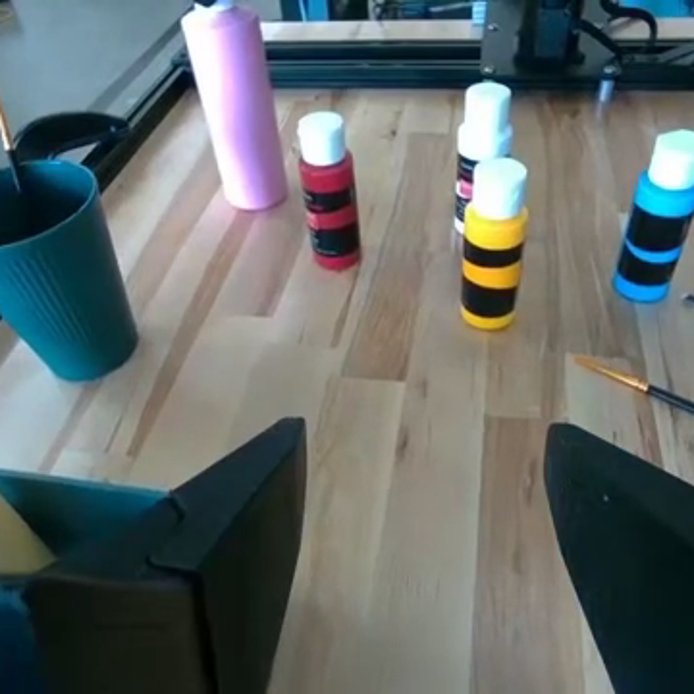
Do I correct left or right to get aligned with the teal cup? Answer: left
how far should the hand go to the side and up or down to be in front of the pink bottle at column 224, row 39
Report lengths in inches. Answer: left 4.2 inches, up 4.2 inches
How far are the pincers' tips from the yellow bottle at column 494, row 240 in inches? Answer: roughly 9.4 inches
